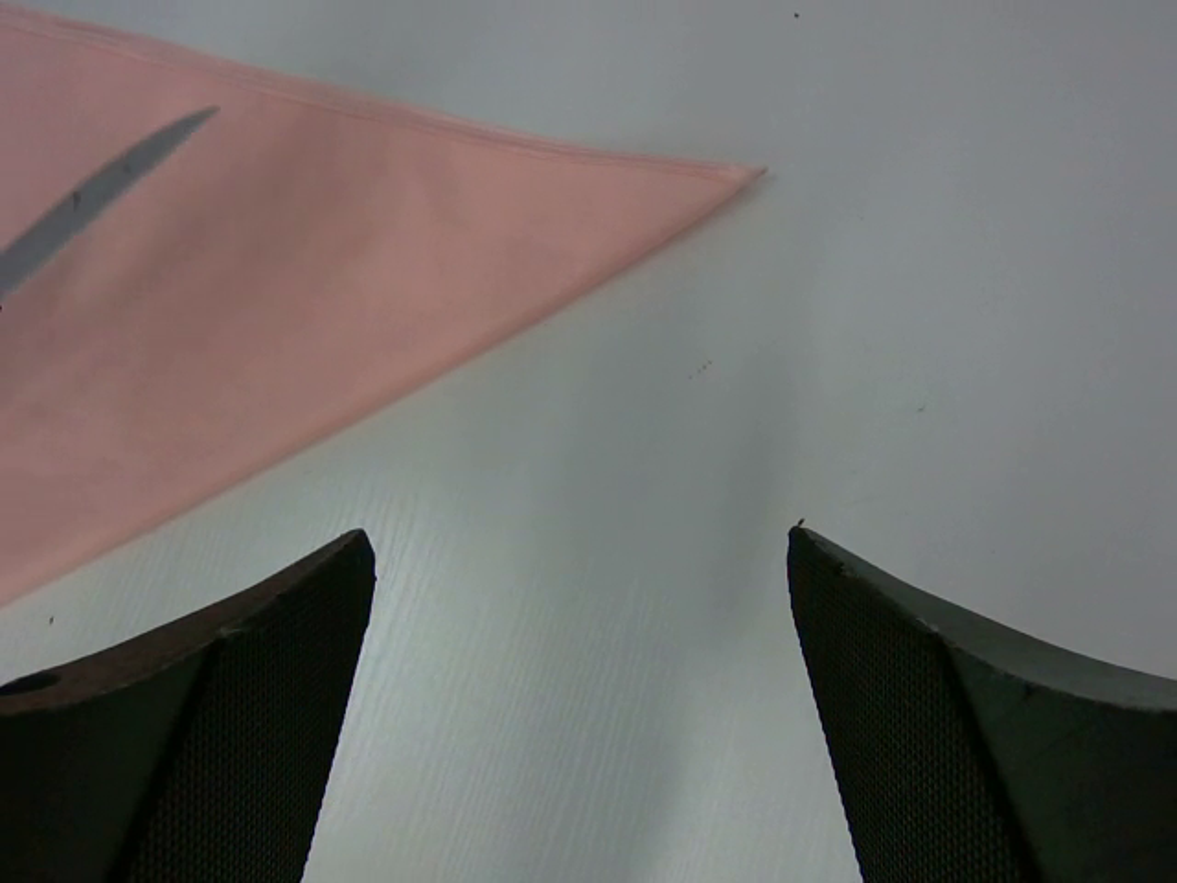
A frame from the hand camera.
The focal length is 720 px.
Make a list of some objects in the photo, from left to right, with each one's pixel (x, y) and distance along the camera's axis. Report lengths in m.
1. gray knife blade: [81, 205]; 0.387 m
2. pink cloth: [313, 256]; 0.372 m

